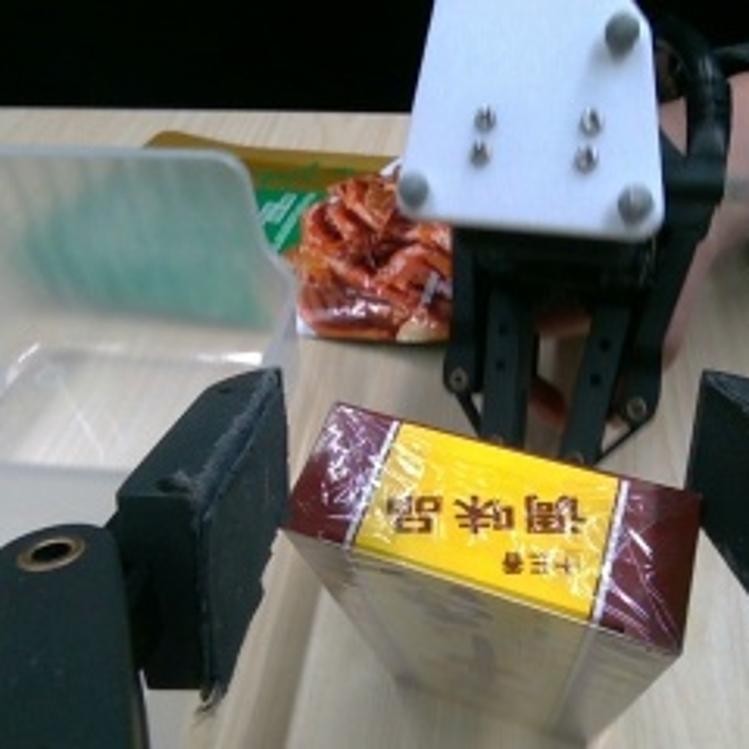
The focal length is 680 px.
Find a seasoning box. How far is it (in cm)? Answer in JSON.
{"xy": [494, 588], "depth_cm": 10.5}
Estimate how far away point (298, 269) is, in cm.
32.9
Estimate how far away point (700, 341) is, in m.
0.298
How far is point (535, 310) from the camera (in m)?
0.195
